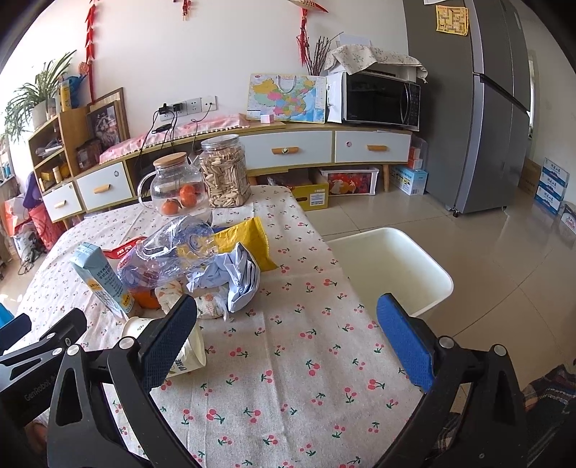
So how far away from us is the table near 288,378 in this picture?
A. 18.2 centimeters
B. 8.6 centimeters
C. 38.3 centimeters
A
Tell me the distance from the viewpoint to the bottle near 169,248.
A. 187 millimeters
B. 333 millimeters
A
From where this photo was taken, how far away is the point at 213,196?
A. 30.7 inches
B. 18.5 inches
B
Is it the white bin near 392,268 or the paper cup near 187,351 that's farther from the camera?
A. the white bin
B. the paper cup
A
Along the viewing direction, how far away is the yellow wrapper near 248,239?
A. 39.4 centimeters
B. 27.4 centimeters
B
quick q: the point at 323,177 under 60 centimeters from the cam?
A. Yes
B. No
B
